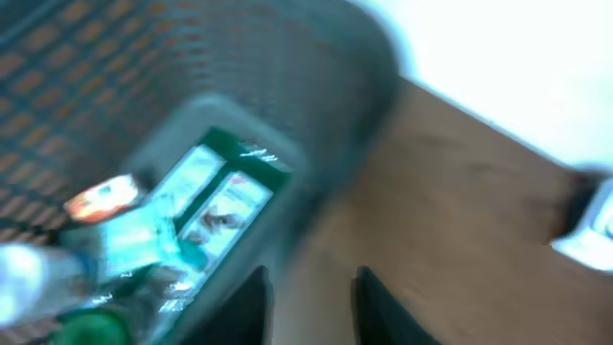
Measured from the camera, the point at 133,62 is 35 centimetres away.
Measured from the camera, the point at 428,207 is 50 centimetres away.
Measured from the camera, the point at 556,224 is 51 centimetres away.
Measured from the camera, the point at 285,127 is 46 centimetres away.
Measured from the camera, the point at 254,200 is 43 centimetres away.
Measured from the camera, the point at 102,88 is 34 centimetres away.
